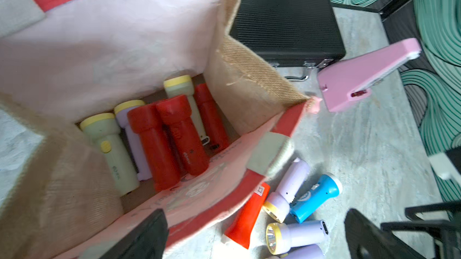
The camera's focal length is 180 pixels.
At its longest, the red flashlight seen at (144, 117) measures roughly 12 cm.
